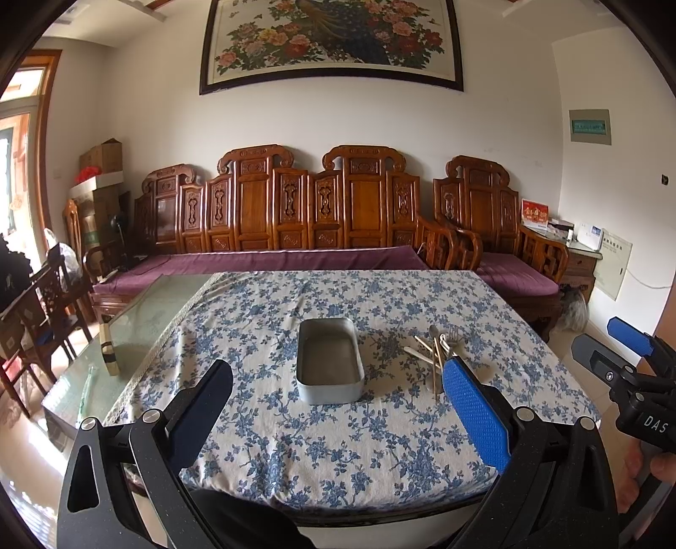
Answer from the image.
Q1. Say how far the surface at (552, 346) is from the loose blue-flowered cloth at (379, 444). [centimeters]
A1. Looks like 154.2 cm.

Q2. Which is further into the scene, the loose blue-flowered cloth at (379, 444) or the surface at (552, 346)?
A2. The more distant is the surface at (552, 346).

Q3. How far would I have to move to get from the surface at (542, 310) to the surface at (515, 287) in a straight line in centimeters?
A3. Around 28.6 cm.

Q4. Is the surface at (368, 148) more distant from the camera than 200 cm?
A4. no

